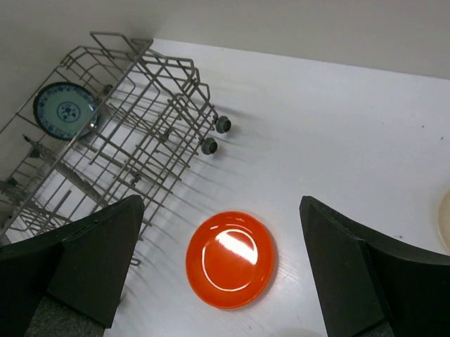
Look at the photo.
- The orange plate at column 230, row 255 closer than 0.7 m to the fingertips?
A. No
B. Yes
- B. Yes
